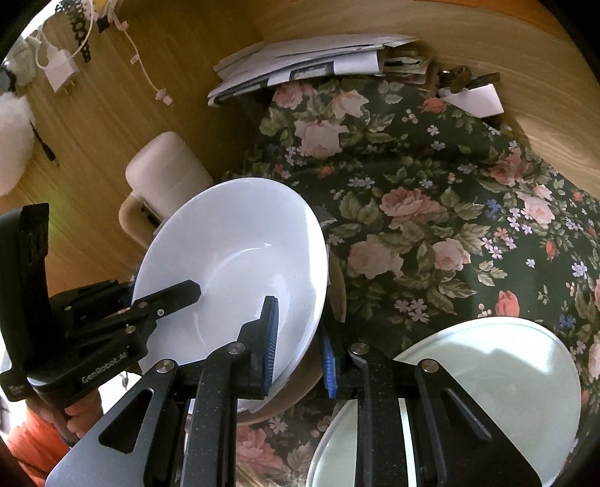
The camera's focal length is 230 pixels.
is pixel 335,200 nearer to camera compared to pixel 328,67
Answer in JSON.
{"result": false}
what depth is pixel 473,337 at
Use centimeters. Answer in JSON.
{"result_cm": 10.0}
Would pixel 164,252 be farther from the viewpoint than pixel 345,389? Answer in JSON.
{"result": true}
